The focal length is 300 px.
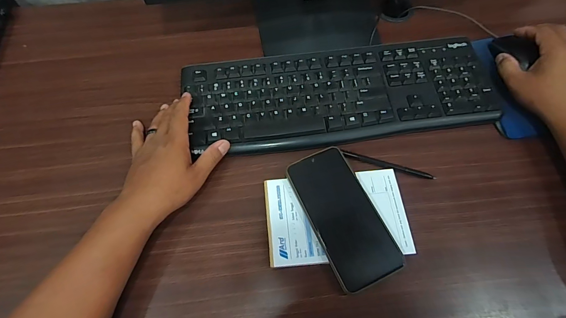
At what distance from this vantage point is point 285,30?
0.497m

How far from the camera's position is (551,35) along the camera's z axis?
39.8 centimetres

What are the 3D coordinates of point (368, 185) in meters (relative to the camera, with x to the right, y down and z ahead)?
(0.108, 0.034, 0.383)

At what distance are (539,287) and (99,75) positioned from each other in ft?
2.142

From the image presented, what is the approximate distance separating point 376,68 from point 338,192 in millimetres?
202

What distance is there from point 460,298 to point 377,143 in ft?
0.664

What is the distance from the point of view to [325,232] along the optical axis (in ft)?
1.160

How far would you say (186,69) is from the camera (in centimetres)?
45.1

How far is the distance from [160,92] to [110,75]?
0.093 m

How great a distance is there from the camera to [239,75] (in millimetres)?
440

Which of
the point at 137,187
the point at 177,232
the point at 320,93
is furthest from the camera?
the point at 320,93

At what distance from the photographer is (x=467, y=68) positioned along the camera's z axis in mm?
439

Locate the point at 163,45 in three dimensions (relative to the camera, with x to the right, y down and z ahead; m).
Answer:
(-0.195, -0.186, 0.494)

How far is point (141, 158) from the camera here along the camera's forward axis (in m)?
0.357

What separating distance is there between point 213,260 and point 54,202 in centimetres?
22.3

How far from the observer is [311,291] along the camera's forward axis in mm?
340

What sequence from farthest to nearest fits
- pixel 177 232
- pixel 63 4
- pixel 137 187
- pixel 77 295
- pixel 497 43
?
pixel 63 4 > pixel 497 43 > pixel 177 232 > pixel 137 187 > pixel 77 295

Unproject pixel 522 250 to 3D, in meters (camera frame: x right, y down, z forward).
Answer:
(0.283, 0.108, 0.357)

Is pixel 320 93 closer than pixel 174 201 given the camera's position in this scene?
No

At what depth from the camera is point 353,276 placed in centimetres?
33.5

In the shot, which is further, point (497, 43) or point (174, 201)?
point (497, 43)

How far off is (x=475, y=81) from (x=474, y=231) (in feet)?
0.697
